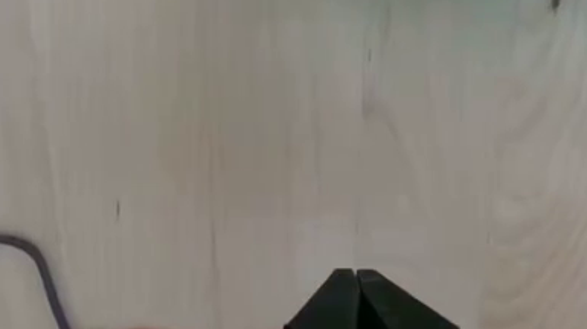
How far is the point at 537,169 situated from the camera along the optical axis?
0.536 ft

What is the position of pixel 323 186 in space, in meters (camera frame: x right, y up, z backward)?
(0.010, -0.007, -0.157)

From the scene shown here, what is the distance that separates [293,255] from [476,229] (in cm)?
6.3

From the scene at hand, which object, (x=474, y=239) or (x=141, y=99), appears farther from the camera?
(x=474, y=239)

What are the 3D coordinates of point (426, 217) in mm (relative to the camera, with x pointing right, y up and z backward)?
(44, -17, -163)

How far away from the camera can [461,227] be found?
0.165m

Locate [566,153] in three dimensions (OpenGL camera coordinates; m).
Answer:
(0.091, 0.004, -0.163)

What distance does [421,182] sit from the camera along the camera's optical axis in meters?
0.160

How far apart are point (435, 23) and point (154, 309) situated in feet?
0.411

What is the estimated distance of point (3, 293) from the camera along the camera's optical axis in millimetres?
153

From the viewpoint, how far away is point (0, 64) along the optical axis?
5.53 inches

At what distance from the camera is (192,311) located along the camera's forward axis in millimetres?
161

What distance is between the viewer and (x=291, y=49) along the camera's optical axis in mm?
148

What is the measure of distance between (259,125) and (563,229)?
11.1 cm

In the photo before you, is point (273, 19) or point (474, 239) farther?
point (474, 239)

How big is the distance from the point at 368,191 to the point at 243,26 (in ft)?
0.205

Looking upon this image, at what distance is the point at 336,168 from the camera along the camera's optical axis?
6.14 inches

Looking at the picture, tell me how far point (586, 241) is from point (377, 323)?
12.8 cm

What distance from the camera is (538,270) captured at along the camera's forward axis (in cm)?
17.2

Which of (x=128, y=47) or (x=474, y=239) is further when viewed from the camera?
(x=474, y=239)

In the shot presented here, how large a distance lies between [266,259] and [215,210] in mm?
23
